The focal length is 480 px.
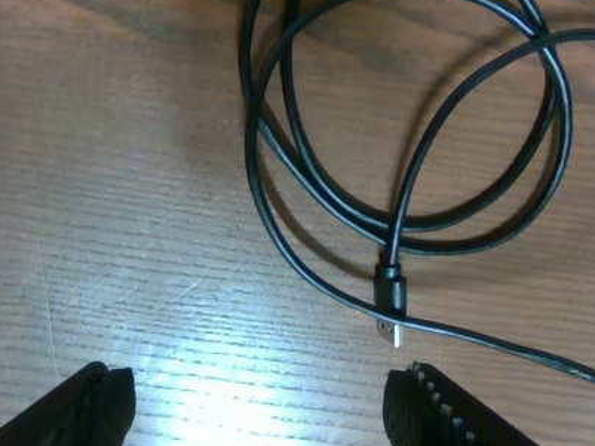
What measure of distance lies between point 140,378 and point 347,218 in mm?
113

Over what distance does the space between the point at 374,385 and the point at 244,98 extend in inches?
5.53

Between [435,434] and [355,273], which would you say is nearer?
[435,434]

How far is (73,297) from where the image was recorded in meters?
0.192

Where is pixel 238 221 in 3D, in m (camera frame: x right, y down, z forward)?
(-0.025, -0.001, 0.197)

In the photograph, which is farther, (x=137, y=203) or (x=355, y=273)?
(x=355, y=273)

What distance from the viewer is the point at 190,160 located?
0.189 meters

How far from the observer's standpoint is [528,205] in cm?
21.7

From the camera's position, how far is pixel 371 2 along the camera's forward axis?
0.188m

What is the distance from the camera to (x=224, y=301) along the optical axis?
20.4 centimetres

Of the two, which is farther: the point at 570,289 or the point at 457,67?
the point at 570,289

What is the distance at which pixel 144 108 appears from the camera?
182 mm

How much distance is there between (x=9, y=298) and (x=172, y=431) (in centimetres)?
9.2

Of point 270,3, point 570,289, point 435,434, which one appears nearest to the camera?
point 435,434

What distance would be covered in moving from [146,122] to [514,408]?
8.45 inches

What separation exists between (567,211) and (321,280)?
0.116 meters

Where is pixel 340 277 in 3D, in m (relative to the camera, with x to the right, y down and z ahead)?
(0.018, 0.024, 0.210)

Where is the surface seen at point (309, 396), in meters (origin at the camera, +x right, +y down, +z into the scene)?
(0.005, 0.079, 0.220)

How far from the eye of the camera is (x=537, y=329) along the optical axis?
0.759 ft

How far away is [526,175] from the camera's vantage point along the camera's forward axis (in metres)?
0.214

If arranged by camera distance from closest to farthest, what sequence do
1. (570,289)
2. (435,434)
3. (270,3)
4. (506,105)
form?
(435,434) → (270,3) → (506,105) → (570,289)

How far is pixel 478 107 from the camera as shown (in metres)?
0.204

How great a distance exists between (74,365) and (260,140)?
0.406ft
